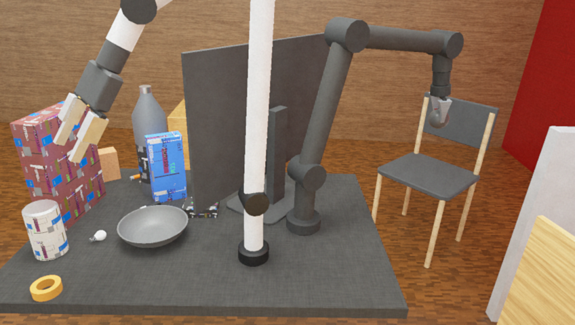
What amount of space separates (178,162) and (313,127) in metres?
0.409

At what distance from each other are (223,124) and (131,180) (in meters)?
0.505

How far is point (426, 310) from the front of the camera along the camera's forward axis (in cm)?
182.3

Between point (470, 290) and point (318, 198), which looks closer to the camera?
point (318, 198)

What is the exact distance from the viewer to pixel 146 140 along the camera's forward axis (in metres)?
0.990

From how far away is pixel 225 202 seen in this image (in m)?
1.078

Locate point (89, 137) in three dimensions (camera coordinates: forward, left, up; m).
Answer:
(0.599, 0.312, 0.039)

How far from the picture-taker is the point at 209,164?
2.736 ft

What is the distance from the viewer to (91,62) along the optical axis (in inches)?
24.22

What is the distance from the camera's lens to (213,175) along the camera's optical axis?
0.855 m

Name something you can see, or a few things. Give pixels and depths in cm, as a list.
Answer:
- can [45,229]: 79.7 cm
- bulb [98,236]: 88.9 cm
- box [109,164]: 114.9 cm

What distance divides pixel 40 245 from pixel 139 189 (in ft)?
1.132

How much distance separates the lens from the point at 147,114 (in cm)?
100.0

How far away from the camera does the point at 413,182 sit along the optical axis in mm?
2034

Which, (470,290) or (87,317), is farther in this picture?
(470,290)

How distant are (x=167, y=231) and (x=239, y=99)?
1.230 feet

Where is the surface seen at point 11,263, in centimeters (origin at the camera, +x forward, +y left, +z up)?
(82.0, 59.6, -21.8)
